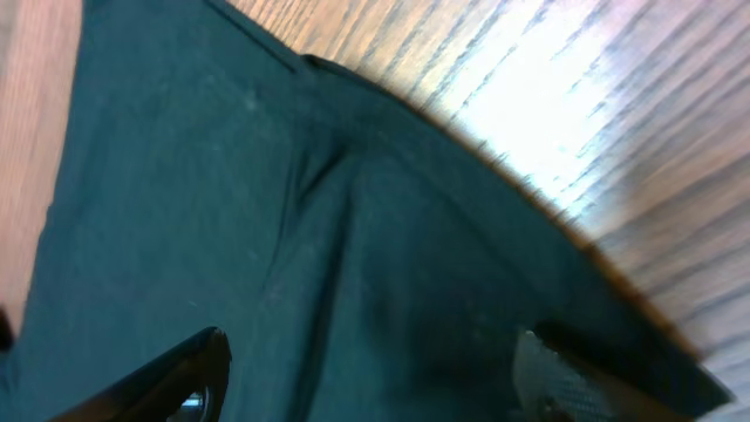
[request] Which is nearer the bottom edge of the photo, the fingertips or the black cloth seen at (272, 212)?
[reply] the fingertips
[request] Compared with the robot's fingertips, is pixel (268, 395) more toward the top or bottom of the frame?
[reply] bottom
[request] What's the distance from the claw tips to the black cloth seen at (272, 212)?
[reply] approx. 9.4 cm
